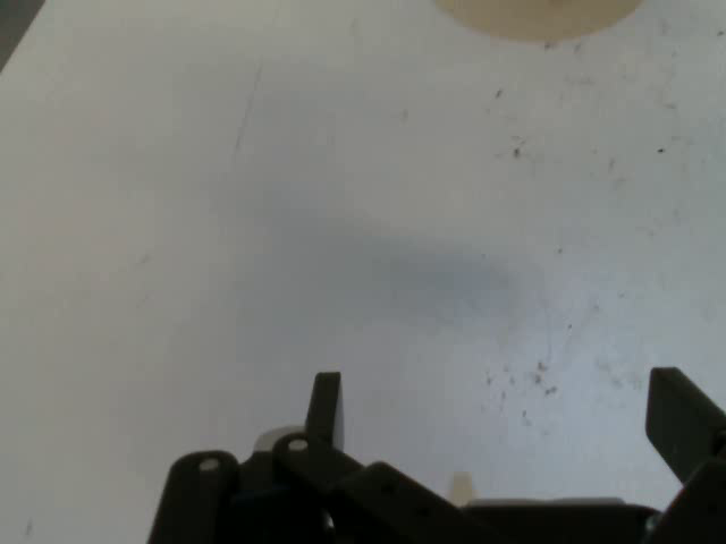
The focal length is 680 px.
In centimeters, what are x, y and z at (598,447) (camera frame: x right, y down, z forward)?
(10.8, 8.1, 31.9)

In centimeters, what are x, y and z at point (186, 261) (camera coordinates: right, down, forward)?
(-9.2, -0.6, 36.0)

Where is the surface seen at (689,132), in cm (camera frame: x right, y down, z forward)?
(17.0, -7.3, 36.3)

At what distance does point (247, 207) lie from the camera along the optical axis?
36.6cm

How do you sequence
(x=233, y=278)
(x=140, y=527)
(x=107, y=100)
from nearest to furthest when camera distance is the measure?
1. (x=140, y=527)
2. (x=233, y=278)
3. (x=107, y=100)

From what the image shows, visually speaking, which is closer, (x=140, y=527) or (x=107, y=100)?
(x=140, y=527)

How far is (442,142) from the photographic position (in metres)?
0.371

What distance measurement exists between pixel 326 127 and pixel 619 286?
17.5 centimetres

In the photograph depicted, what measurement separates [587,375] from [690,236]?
3.53 inches

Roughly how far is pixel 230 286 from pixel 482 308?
0.423ft

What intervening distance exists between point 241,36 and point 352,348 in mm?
195

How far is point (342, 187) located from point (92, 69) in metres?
0.165

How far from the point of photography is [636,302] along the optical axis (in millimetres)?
337

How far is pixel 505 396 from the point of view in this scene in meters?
0.328

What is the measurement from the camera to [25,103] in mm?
395

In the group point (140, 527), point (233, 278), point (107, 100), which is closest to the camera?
point (140, 527)

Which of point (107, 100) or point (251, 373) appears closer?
point (251, 373)

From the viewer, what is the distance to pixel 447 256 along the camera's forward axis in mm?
351

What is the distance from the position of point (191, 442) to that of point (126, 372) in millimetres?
49

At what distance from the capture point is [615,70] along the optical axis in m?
0.376

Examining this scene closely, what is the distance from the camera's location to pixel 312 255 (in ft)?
1.168

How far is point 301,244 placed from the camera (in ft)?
1.176

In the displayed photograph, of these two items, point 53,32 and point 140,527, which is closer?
point 140,527
